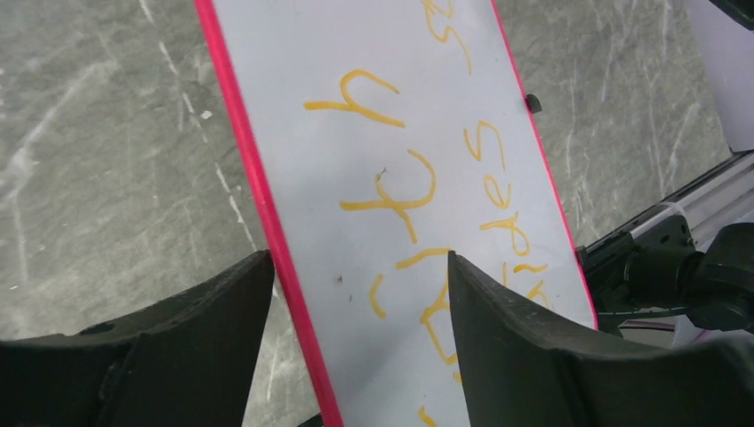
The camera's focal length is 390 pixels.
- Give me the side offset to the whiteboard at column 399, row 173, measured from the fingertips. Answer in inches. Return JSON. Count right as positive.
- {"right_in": 0.7}
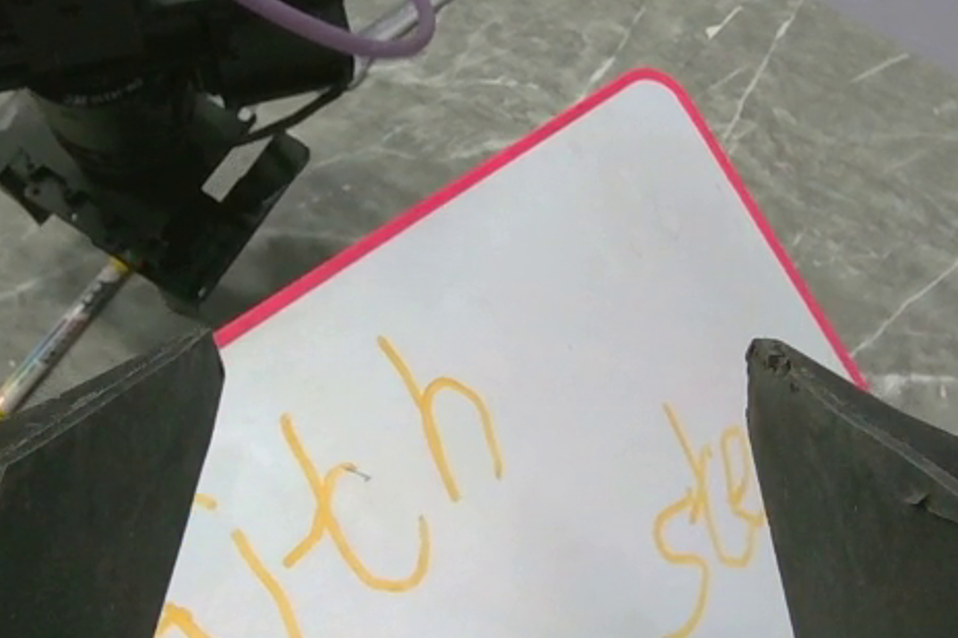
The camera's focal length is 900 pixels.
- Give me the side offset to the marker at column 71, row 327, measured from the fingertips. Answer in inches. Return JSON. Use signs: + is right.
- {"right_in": -9.2}
